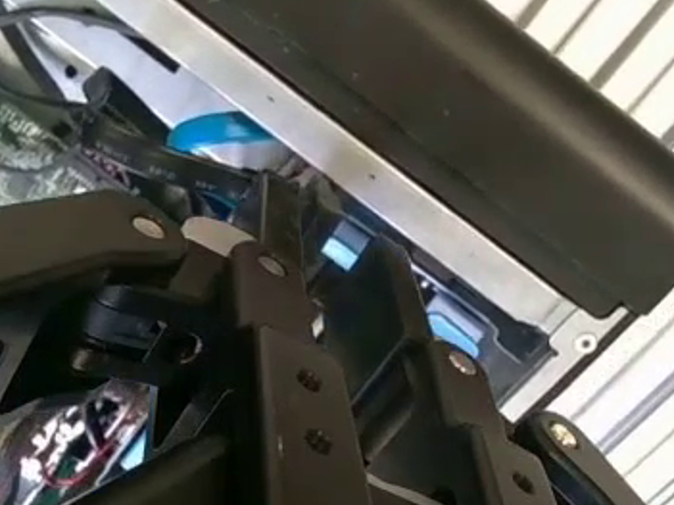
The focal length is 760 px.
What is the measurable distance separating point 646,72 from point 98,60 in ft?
0.70

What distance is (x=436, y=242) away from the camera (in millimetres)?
171

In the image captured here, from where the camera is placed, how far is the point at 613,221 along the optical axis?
165mm

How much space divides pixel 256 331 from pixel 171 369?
23 millimetres

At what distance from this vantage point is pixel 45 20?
23.7 centimetres

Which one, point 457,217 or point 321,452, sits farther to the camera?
point 457,217

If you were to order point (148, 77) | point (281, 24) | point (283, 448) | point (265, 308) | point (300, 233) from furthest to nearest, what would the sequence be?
point (148, 77)
point (281, 24)
point (300, 233)
point (265, 308)
point (283, 448)

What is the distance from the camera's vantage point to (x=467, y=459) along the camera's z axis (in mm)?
99

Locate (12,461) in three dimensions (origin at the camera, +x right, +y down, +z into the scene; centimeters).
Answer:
(-13.5, 8.7, 30.6)

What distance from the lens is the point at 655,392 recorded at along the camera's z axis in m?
0.36

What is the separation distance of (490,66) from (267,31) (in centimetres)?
4.7

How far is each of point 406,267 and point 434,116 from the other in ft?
0.11

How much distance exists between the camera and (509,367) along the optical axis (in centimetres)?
19.0

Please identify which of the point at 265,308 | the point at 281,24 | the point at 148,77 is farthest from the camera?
the point at 148,77

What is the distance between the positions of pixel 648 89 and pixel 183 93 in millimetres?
192

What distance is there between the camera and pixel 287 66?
16.3 centimetres

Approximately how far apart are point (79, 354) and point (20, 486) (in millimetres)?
245

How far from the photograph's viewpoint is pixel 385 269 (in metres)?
0.15

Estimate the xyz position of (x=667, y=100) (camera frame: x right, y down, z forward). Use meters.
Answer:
(0.134, -0.062, 0.317)

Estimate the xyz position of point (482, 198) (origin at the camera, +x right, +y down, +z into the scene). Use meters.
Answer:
(0.031, -0.011, 0.166)

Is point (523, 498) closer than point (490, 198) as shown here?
Yes

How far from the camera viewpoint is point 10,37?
327 mm

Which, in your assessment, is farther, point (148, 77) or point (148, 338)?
point (148, 77)
